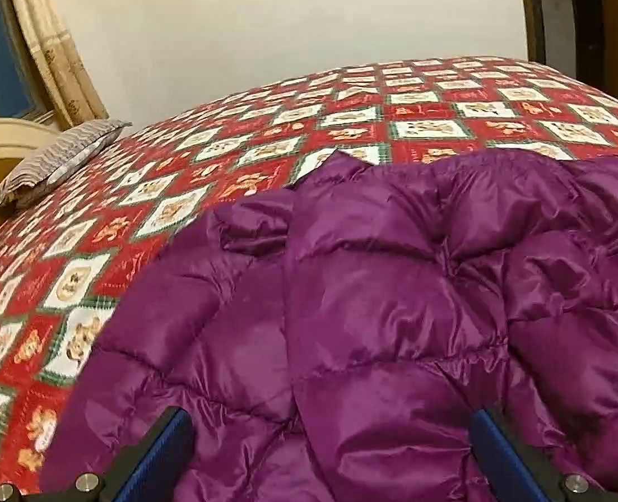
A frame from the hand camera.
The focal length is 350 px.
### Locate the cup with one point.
not in the image

